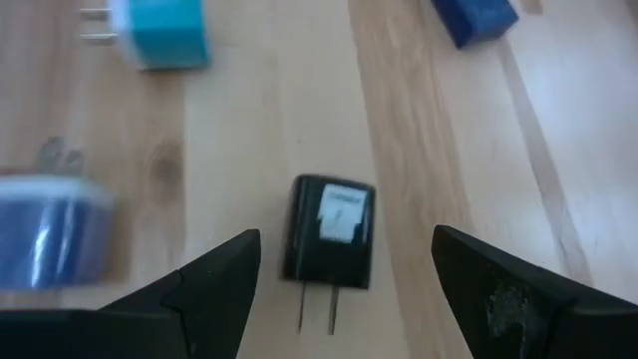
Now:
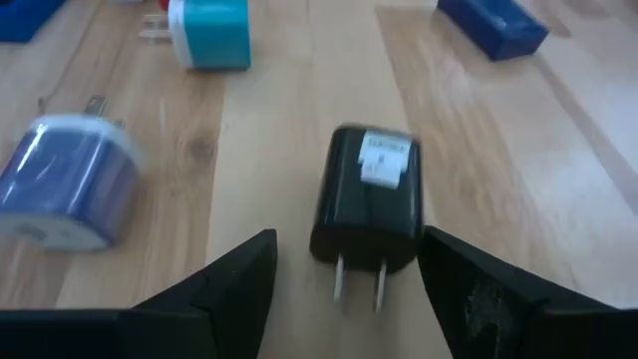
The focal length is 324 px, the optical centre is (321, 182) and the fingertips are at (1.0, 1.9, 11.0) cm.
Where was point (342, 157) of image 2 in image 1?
[303, 209]
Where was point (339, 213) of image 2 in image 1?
[301, 271]
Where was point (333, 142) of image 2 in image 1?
[295, 189]
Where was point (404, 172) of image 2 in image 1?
[358, 224]
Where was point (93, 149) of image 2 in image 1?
[64, 217]
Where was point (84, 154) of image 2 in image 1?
[54, 224]
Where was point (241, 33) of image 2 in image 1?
[197, 36]
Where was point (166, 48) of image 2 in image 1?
[113, 48]
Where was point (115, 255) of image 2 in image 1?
[102, 288]
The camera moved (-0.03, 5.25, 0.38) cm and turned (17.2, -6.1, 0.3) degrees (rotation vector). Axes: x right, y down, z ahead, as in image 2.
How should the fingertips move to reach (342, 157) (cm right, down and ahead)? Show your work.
In image 1: (303, 209)
Lens distortion: small
Corrected for the turn = (303, 209) rotated by (-17.2, 6.1, -0.3) degrees = (338, 313)
Parallax in y = 313 - 157 = 156 px
Pixels from centre = 313 - 182 = 131 px
Depth = (focal length × move down - pixels from centre × move ahead) / parallax = (324 × 5.25 - 131 × 0.38) / 156 = (1701 - 49.78) / 156 = 1651.22 / 156 = 10.6 cm
Right of the camera = (x - centre x) × depth / focal length = (342 - 321) × 10.6 / 324 = 0.7 cm
Down from the camera = (y - centre y) × depth / focal length = (157 - 182) × 10.6 / 324 = -0.8 cm
From the fingertips = (right, down, depth) - fingertips = (0.7, -0.8, 10.6) - (1.0, 1.9, 11.0) = (-0.3, -2.7, -0.4) cm
Between the fingers? no
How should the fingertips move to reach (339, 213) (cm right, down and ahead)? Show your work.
In image 1: (301, 271)
Lens distortion: small
Corrected for the turn = (301, 271) rotated by (-17.2, 6.1, -0.3) degrees = (336, 389)
Parallax in y = 389 - 213 = 176 px
Pixels from centre = 389 - 182 = 207 px
Depth = (focal length × move down - pixels from centre × move ahead) / parallax = (324 × 5.25 - 207 × 0.38) / 176 = (1701 - 78.66) / 176 = 1622.34 / 176 = 9.2 cm
Right of the camera = (x - centre x) × depth / focal length = (339 - 321) × 9.2 / 324 = 0.5 cm
Down from the camera = (y - centre y) × depth / focal length = (213 - 182) × 9.2 / 324 = 0.9 cm
From the fingertips = (right, down, depth) - fingertips = (0.5, 0.9, 9.2) - (1.0, 1.9, 11.0) = (-0.5, -1.0, -1.8) cm
Between the fingers? maybe
